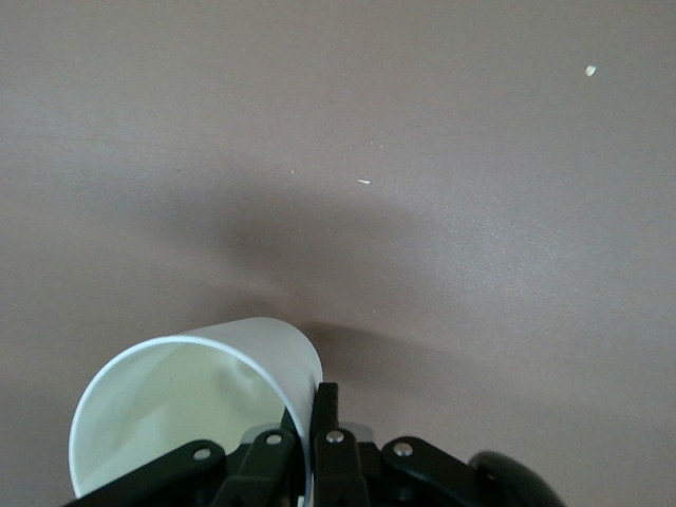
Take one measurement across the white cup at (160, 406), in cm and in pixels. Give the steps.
Physical span ≈ 7.3 cm
Endpoints: (78, 405), (310, 410)
Apparent span = √((310 − 78)² + (410 − 405)²) = 232 px
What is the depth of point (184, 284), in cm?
22.9
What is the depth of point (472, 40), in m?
0.209
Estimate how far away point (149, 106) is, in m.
0.226
